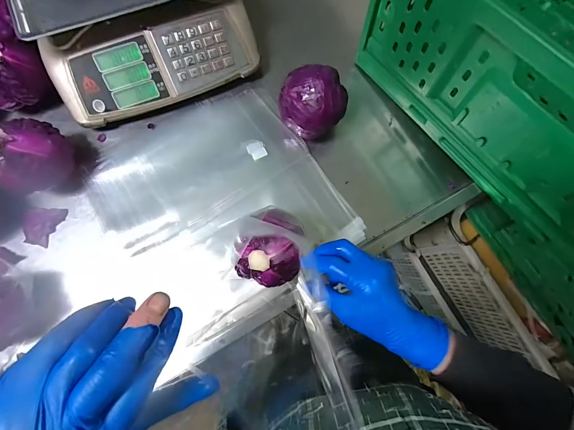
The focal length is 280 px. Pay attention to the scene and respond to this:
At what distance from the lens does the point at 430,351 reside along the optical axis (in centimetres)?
28.7

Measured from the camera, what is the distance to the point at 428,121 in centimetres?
49.0

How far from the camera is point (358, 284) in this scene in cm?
28.1

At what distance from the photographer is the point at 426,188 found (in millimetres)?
604

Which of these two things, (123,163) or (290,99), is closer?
(290,99)

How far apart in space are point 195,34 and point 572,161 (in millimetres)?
571

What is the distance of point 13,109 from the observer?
48.5 cm

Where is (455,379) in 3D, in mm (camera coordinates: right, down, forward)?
(181, 177, 305)

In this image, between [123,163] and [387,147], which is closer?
[123,163]

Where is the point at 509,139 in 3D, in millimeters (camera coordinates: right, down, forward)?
(305, -104, 389)

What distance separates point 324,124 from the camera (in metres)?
0.458

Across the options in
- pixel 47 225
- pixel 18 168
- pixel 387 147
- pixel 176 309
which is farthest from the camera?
pixel 387 147

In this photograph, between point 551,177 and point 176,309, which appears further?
point 551,177

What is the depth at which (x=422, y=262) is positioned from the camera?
97.4 cm

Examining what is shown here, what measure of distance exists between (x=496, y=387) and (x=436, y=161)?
1.235 feet

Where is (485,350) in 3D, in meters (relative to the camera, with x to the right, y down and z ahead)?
(0.212, 0.145, 0.303)

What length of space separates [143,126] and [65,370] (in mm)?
461

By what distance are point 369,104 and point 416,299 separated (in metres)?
0.928

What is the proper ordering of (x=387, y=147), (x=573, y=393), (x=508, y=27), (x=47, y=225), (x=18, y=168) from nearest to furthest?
1. (x=573, y=393)
2. (x=508, y=27)
3. (x=18, y=168)
4. (x=47, y=225)
5. (x=387, y=147)

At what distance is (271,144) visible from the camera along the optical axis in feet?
1.639

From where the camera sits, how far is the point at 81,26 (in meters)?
0.451

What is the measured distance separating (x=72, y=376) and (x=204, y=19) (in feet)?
1.726

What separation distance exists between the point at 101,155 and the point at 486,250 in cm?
91.6
